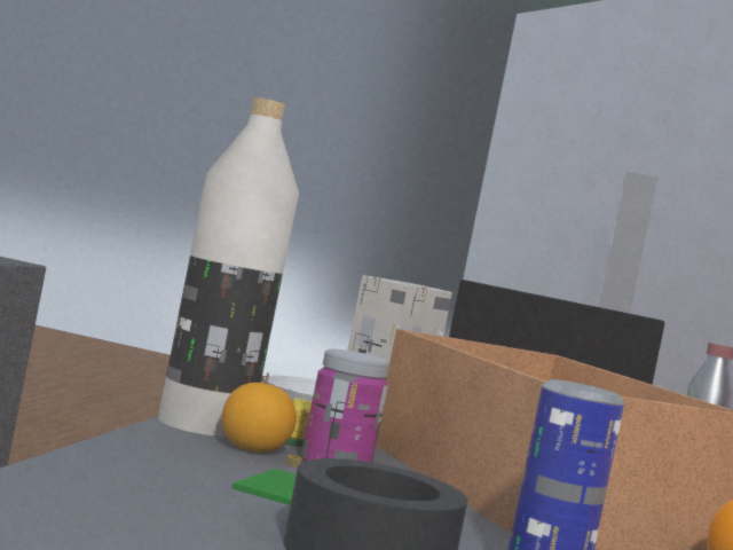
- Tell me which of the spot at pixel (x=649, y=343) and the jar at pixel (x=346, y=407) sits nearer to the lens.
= jar at pixel (x=346, y=407)
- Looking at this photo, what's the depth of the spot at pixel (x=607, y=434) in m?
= 0.610
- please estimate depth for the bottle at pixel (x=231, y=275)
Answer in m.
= 0.907
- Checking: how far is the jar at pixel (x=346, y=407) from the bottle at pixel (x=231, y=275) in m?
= 0.164
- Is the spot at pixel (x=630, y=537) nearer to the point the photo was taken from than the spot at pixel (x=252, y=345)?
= Yes.
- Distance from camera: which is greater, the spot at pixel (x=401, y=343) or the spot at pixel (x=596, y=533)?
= spot at pixel (x=401, y=343)
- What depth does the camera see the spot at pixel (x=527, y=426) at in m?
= 0.774
